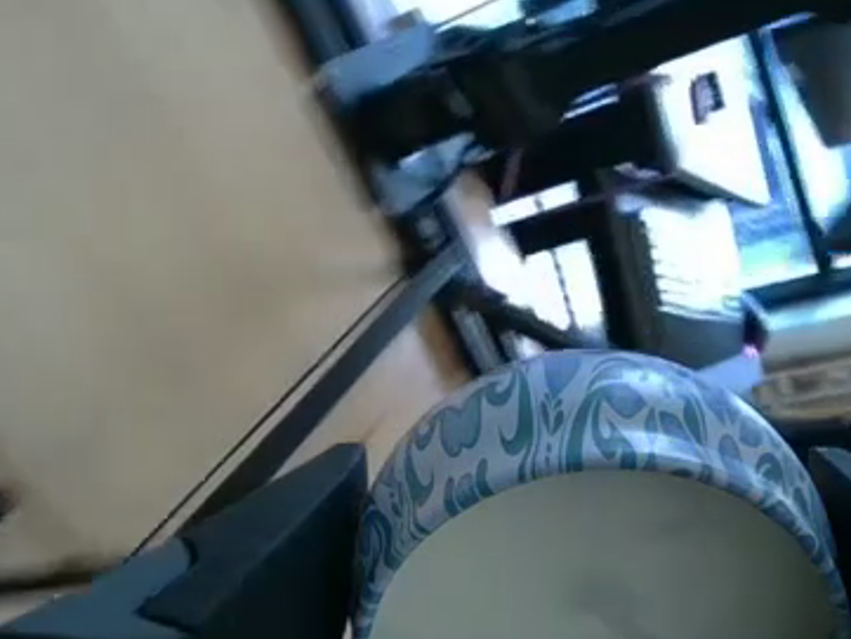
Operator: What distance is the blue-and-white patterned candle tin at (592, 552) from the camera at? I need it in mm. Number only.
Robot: 95
